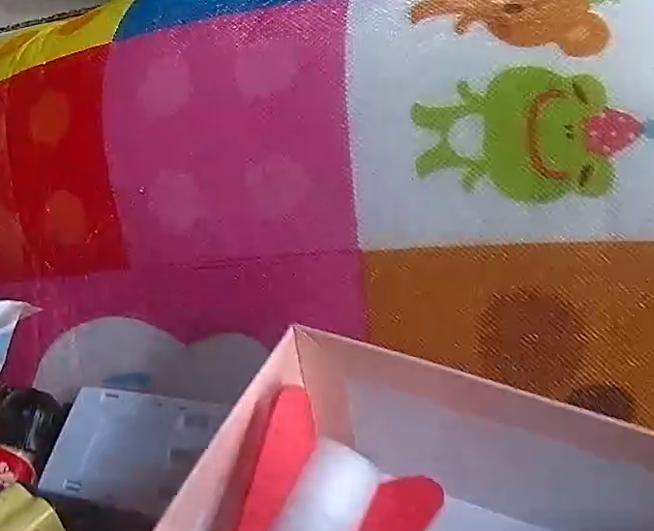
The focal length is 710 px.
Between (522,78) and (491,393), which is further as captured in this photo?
(522,78)

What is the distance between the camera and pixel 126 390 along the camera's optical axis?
276mm

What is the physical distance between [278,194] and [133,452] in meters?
0.107

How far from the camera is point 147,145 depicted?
277mm

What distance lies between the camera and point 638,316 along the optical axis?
0.224 m

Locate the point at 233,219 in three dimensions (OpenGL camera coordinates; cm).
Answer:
(-3.5, 1.8, -27.0)

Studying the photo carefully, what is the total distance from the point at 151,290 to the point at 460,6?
0.532ft

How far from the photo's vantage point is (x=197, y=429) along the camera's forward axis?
259 millimetres

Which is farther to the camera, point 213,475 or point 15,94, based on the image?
point 15,94

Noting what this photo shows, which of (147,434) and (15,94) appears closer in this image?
(147,434)

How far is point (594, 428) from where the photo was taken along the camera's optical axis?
0.183m

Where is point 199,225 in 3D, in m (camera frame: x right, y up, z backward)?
(-0.049, 0.016, -0.276)

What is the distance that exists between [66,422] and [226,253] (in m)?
0.092

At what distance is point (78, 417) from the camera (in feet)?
0.887

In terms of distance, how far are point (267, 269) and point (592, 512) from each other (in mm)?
143

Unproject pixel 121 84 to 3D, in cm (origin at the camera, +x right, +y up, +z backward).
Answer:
(-8.3, 7.5, -27.9)

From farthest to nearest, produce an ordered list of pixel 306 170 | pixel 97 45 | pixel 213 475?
pixel 97 45 > pixel 306 170 > pixel 213 475

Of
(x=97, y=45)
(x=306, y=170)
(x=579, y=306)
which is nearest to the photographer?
(x=579, y=306)

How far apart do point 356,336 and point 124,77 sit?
140 millimetres

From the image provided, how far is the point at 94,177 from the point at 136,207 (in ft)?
0.080

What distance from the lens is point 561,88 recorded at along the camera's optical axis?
0.227 metres

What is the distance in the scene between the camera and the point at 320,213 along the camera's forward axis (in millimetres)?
257

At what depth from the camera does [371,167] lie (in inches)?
9.78
